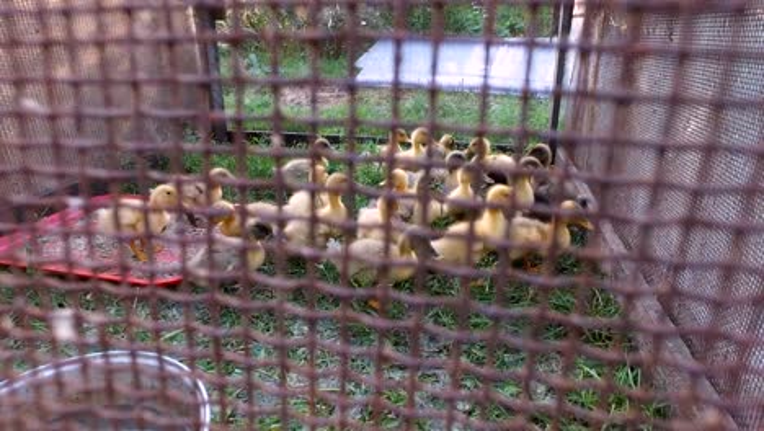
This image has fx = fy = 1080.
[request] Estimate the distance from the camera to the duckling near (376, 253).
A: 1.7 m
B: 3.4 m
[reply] A
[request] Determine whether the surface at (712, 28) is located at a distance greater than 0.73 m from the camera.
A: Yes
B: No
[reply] A
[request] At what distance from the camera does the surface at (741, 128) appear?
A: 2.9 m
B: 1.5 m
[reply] B
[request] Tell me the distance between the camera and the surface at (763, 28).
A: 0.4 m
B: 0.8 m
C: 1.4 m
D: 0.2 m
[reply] C
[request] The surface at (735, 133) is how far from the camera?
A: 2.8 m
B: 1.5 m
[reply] B
